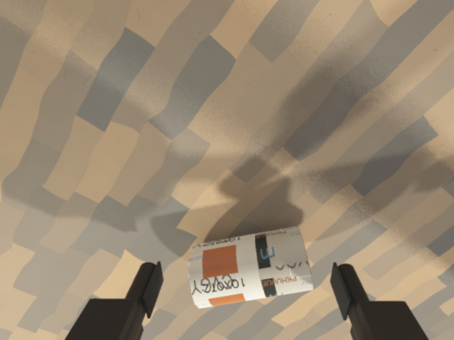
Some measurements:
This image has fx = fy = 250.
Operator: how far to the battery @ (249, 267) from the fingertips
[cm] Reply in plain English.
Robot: Distance from the claw tips to the battery @ (249, 267) is estimated at 0.9 cm.
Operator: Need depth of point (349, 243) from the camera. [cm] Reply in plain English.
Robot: Seen from the camera, point (349, 243) lies at a depth of 15.8 cm.
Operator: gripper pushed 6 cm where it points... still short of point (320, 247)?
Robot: no
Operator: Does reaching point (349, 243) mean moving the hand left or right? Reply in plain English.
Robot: The side of the gripper that point (349, 243) is on is the right.
